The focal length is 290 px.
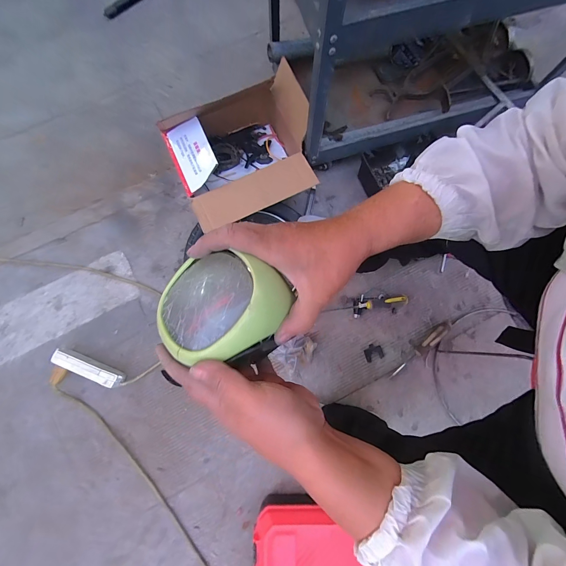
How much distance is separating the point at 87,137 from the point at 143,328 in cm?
65.4

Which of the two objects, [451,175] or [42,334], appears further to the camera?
[42,334]

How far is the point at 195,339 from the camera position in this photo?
0.243 meters

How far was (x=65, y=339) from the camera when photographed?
2.600 ft

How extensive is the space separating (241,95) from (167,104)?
34.0 cm

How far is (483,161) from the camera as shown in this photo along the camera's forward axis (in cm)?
25.8

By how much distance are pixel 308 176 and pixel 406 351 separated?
1.747ft

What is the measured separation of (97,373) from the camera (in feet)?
2.371

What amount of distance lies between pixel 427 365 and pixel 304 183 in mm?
575

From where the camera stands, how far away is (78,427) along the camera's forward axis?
766 mm

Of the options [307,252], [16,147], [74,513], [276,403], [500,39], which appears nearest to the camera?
[276,403]

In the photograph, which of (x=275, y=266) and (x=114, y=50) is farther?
(x=114, y=50)

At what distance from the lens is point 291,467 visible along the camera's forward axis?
0.703ft

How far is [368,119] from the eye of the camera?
2.763 feet

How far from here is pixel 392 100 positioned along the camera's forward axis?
0.841 metres

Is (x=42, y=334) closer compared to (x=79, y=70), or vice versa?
(x=42, y=334)

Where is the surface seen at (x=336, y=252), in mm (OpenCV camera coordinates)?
(47, -27, 256)

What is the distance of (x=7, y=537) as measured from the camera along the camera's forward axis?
27.64 inches

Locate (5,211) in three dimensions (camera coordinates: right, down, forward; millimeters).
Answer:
(-846, -217, 879)

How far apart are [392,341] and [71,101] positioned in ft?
4.156

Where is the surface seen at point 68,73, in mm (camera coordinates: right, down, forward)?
(-714, -694, 959)

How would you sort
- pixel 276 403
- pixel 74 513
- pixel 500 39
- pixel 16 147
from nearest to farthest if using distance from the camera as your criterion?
pixel 276 403 < pixel 74 513 < pixel 500 39 < pixel 16 147

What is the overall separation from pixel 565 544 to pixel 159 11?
148.8cm
